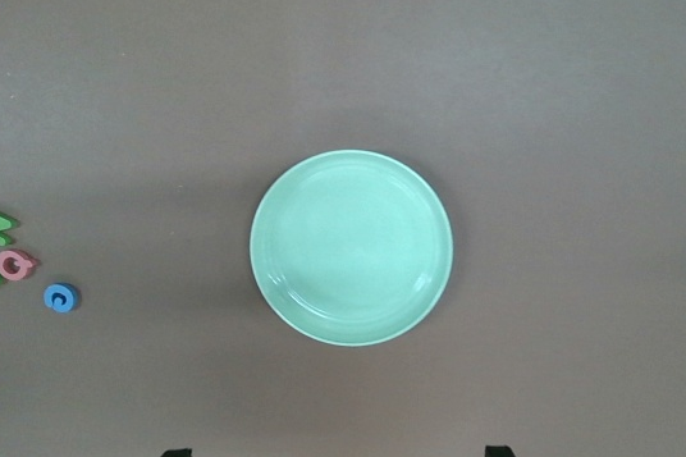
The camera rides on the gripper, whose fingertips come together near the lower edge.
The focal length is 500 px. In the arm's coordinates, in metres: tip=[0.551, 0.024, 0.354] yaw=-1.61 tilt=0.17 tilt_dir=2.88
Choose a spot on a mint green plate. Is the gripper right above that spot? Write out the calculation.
Mint green plate: at (350, 242)
Spot straight below the gripper: (369, 239)
Error right in the image ≈ -0.020 m
Error up in the image ≈ -0.003 m
Image right, in the arm's axes = (cos(yaw), sin(yaw)) = (cos(-1.61), sin(-1.61)) = (-0.039, -0.999)
Image up, in the arm's axes = (-sin(yaw), cos(yaw)) = (0.999, -0.039)
Move = error right × image right + error up × image up = -0.020 × (-0.039, -0.999) + (-0.003) × (0.999, -0.039) = (-0.002, 0.020) m
Target = tip + move = (0.551, 0.024) + (-0.002, 0.020) = (0.549, 0.044) m
Distance to move = √((-0.002)² + 0.020²) = 0.02010 m
Lined up (within 0.02 m)? 0.02010 ≥ 0.02, so no
